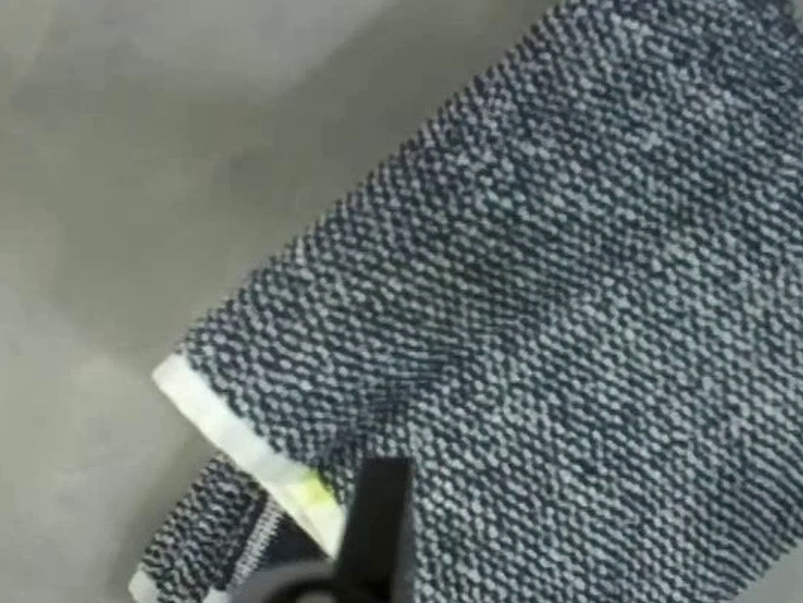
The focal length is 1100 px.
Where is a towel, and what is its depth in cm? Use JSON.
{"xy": [634, 298], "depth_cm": 25.6}
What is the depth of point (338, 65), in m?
0.292
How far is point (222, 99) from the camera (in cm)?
28.8
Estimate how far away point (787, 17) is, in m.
0.263
